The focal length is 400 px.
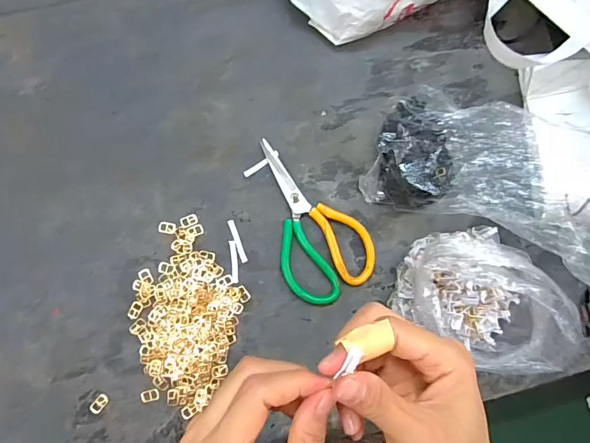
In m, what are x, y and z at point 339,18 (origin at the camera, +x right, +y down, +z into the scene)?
(0.051, -0.233, 0.458)

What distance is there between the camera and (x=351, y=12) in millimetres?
445

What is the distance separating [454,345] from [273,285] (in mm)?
263

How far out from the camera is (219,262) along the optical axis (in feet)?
1.46

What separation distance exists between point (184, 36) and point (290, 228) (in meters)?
0.26

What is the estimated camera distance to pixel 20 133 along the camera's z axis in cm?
42.5

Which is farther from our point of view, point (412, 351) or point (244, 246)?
point (244, 246)

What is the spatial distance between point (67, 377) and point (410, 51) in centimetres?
54.8

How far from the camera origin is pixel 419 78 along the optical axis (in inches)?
19.47

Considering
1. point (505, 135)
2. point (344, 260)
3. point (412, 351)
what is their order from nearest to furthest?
point (412, 351), point (505, 135), point (344, 260)

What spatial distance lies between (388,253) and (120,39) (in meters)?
0.40

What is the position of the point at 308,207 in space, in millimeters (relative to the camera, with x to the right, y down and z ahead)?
(16, -17, 458)

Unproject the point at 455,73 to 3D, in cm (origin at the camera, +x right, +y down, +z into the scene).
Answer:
(19.8, -18.4, 49.9)

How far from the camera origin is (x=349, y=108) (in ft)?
1.59

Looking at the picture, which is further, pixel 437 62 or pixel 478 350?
pixel 437 62

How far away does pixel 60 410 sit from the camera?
0.41 meters

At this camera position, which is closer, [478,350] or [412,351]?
[412,351]

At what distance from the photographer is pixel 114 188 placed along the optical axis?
0.44 m

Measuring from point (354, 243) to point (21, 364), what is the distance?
1.270ft

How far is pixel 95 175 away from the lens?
1.425 feet

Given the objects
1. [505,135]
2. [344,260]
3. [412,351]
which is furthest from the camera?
[344,260]

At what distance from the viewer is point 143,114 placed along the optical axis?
45.2cm

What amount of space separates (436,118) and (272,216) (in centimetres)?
21.2
